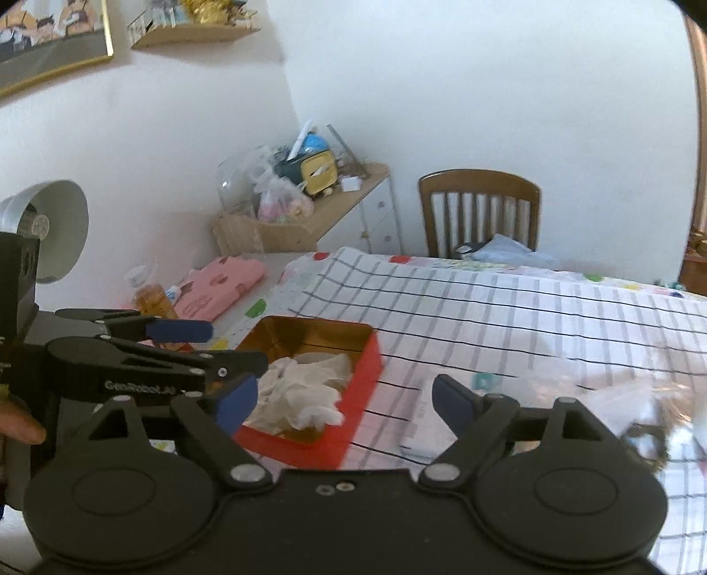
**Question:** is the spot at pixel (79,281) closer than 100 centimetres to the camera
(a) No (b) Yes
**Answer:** b

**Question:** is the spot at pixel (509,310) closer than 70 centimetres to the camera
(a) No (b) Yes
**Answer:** b

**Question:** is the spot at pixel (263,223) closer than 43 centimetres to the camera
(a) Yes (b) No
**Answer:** b

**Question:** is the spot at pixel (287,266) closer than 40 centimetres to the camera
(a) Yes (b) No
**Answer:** b

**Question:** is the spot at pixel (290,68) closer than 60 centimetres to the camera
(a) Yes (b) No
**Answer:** b

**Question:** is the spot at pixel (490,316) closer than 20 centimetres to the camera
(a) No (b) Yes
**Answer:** a

